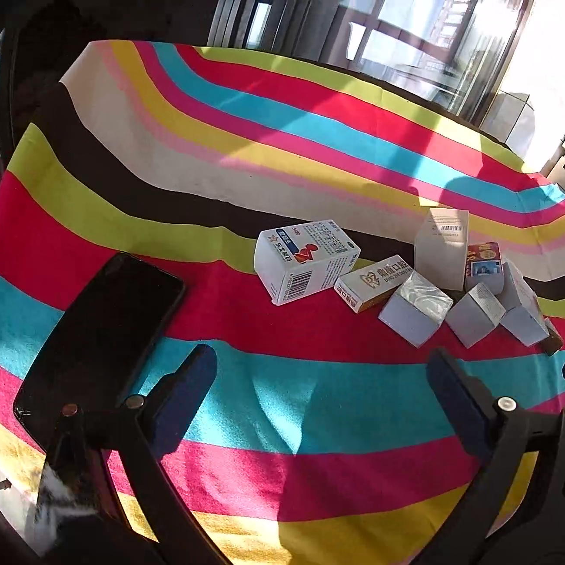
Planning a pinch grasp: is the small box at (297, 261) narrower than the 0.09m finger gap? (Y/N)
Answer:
Y
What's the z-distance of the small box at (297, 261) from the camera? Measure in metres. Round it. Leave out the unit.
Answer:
0.17
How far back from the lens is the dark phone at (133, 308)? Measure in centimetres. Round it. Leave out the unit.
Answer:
14
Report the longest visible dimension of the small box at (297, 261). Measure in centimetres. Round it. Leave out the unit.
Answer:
7
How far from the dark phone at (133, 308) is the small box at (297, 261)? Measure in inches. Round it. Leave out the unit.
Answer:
4
